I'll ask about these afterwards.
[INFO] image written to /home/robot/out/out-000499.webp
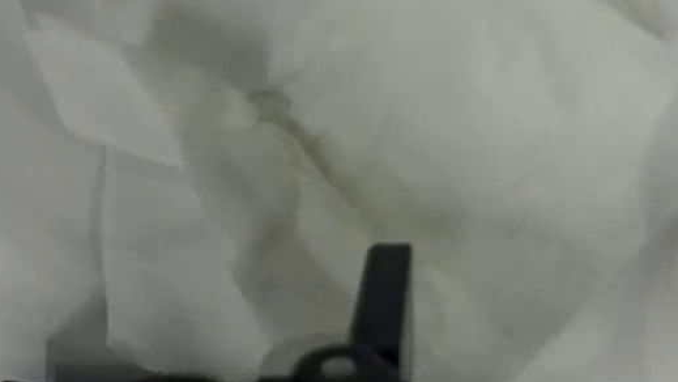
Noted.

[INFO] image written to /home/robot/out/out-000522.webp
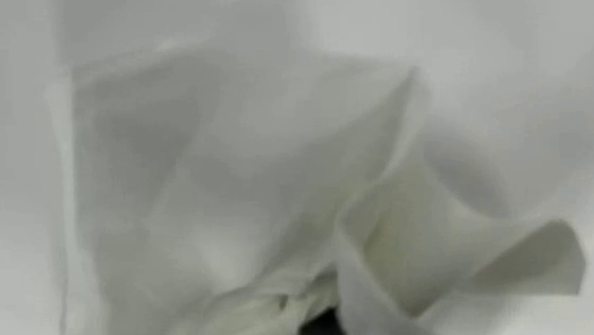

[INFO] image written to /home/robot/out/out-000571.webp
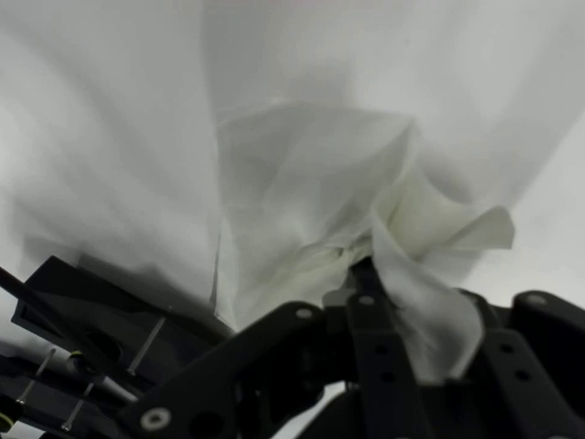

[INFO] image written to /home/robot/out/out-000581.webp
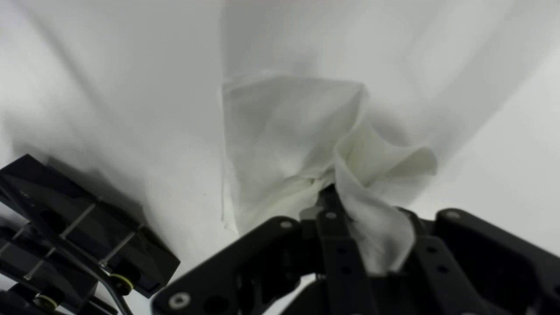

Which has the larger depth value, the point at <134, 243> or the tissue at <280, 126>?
the point at <134, 243>
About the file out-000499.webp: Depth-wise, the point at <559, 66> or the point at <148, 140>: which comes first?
the point at <559, 66>
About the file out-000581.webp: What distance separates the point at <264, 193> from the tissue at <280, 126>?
0.043 m
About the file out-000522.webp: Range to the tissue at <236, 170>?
0.161 m
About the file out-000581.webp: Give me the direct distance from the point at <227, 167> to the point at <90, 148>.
0.103 m
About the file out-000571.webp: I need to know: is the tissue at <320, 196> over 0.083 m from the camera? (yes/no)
yes
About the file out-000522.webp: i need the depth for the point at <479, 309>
0.171 m
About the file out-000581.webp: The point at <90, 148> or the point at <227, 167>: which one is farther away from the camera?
the point at <90, 148>
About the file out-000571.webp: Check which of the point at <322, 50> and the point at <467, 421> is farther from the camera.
the point at <322, 50>
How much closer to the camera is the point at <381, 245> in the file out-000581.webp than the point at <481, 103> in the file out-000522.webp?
0.040 m
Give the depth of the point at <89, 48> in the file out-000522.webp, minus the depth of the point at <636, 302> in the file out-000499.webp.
-0.061 m
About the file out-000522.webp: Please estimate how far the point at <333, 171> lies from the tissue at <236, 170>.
0.020 m
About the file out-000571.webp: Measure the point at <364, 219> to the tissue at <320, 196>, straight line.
0.019 m
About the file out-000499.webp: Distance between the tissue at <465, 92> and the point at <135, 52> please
0.074 m
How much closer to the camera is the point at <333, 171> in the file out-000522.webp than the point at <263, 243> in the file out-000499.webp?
0.070 m
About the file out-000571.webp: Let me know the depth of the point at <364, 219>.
0.166 m
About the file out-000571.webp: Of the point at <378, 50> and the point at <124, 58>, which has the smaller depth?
the point at <378, 50>
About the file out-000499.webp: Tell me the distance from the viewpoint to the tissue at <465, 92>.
0.200 m
